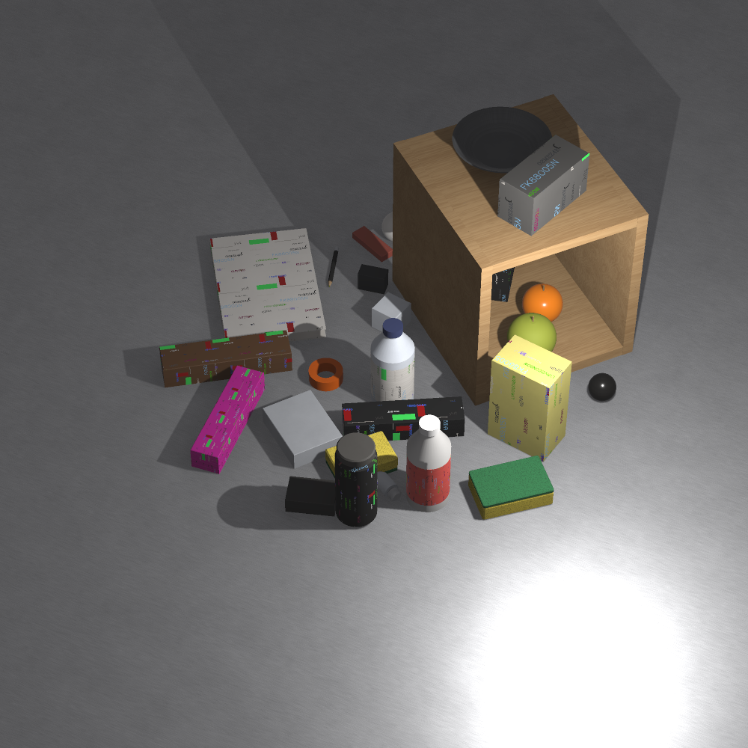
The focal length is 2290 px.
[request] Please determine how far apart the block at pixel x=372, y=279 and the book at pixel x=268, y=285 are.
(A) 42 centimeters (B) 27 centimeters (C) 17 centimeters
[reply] C
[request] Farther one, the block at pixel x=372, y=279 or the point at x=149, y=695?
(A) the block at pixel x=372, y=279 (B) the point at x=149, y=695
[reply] A
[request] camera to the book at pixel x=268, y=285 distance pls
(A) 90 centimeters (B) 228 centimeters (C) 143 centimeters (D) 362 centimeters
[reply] D
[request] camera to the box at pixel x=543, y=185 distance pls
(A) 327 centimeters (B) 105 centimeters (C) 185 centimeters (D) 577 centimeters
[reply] A
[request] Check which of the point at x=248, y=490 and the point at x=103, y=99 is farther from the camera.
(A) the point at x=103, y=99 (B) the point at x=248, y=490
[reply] A
